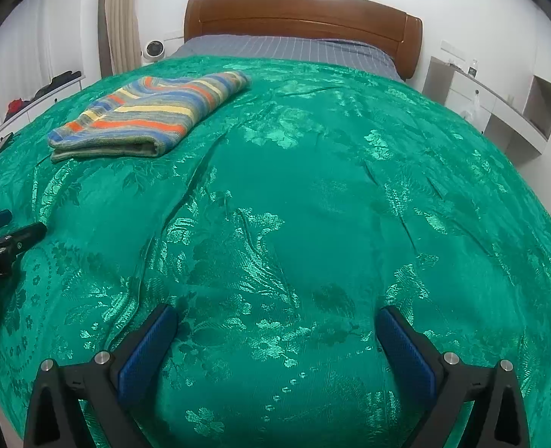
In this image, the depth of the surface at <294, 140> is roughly 18.5 centimeters.
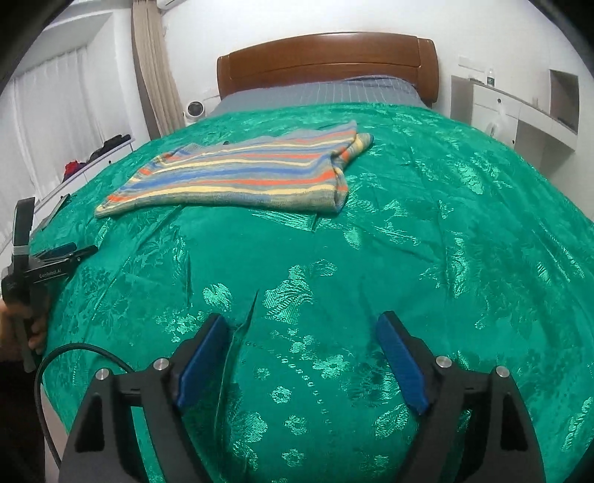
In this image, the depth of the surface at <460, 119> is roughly 110.1 centimeters.
